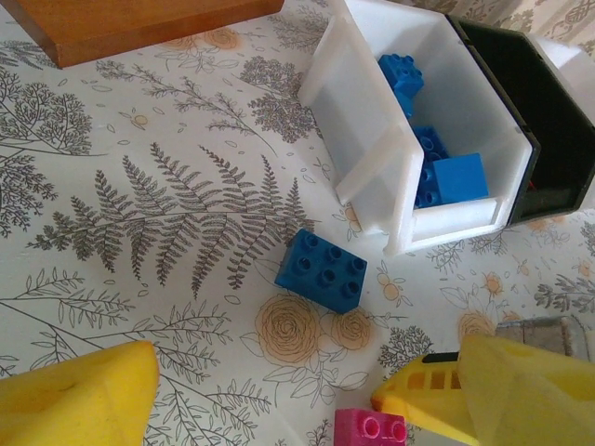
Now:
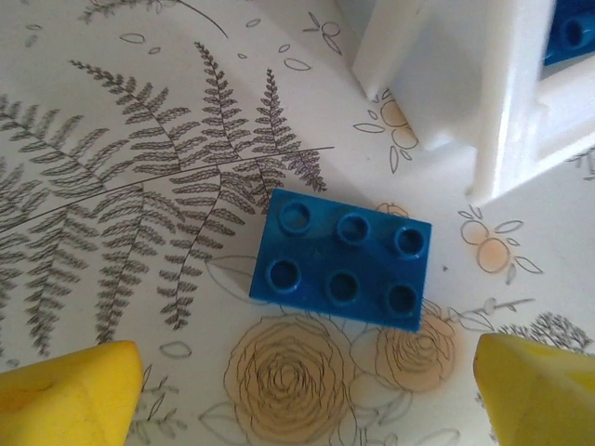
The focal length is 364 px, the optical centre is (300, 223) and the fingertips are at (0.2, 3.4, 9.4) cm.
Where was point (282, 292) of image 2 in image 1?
[303, 270]
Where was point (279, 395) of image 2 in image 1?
[282, 335]
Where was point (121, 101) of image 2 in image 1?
[221, 171]
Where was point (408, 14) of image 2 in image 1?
[369, 172]
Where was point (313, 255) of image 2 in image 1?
[317, 259]
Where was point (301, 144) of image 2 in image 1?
[306, 216]
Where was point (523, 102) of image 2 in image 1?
[408, 213]
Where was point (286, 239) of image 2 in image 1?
[306, 249]
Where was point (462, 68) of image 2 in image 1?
[387, 197]
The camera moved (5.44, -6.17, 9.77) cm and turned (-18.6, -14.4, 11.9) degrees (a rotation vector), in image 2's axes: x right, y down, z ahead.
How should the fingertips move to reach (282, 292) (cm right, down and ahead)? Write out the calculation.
Match in image 1: (303, 270)
Lens distortion: small
Without the rotation = (303, 270) rotated by (18.6, 14.4, -11.9) degrees = (395, 139)
Disparity in y = 139 - 292 = -153 px
Pixels from centre = 139 - 223 = -84 px
Depth = (focal length * move down - pixels from centre * move ahead) / disparity = (364 * (-6.17) - (-84) * 9.77) / (-153) = (-2245.88 - (-820.68)) / (-153) = -1425.2 / (-153) = 9.3 cm
Right of the camera = (x - centre x) * depth / focal length = (282 - 300) * 9.3 / 364 = -0.5 cm
Down from the camera = (y - centre y) * depth / focal length = (292 - 223) * 9.3 / 364 = 1.8 cm
From the fingertips = (right, down, depth) - fingertips = (-0.5, 1.8, 9.3) - (0.2, 3.4, 9.4) = (-0.7, -1.6, -0.1) cm
If I closed now, would that point be between the fingertips? maybe
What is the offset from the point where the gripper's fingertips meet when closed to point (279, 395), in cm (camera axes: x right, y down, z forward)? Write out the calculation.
Match in image 1: (282, 335)
Lens distortion: small
Without the rotation = (282, 335) rotated by (18.6, 14.4, -11.9) degrees = (384, 207)
Disparity in y = 207 - 395 = -188 px
Pixels from centre = 207 - 223 = -16 px
Depth = (focal length * move down - pixels from centre * move ahead) / disparity = (364 * (-6.17) - (-16) * 9.77) / (-188) = (-2245.88 - (-156.32)) / (-188) = -2089.56 / (-188) = 11.1 cm
Right of the camera = (x - centre x) * depth / focal length = (279 - 300) * 11.1 / 364 = -0.6 cm
Down from the camera = (y - centre y) * depth / focal length = (395 - 223) * 11.1 / 364 = 5.2 cm
From the fingertips = (right, down, depth) - fingertips = (-0.6, 5.2, 11.1) - (0.2, 3.4, 9.4) = (-0.8, 1.8, 1.7) cm
If I closed now, would that point be between the fingertips? no
